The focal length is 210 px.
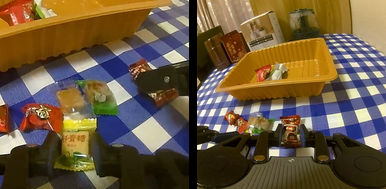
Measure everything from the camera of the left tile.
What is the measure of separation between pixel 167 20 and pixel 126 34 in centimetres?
11.0

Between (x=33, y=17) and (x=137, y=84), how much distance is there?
0.14 metres

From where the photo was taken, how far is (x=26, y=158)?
86 mm

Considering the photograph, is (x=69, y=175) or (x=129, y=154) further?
(x=69, y=175)

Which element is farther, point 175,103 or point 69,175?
point 175,103

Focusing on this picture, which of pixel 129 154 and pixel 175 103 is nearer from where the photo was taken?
pixel 129 154

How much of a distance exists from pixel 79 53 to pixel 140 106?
0.10 m

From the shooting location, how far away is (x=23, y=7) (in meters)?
0.23

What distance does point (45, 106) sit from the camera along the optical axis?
0.580ft

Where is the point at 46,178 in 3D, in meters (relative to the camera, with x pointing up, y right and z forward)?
(-0.064, -0.036, 0.151)

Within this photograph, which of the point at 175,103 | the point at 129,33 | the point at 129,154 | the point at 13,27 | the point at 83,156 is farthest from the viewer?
the point at 129,33

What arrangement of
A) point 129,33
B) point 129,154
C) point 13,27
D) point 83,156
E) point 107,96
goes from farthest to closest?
point 129,33, point 107,96, point 13,27, point 83,156, point 129,154

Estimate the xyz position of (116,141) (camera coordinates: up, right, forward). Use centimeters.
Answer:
(-4.0, 1.9, 17.9)

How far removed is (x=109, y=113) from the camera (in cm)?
19.4

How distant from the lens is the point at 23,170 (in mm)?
76

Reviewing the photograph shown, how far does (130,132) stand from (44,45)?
0.12 metres

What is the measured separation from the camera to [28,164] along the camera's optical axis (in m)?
0.08

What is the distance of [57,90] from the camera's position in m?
0.21

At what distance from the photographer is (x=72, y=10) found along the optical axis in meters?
0.32

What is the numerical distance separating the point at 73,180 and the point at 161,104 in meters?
0.11

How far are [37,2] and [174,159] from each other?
10.76 inches

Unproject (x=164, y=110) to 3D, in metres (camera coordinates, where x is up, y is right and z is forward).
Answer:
(-0.016, 0.070, 0.206)

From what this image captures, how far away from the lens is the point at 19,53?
0.659 feet
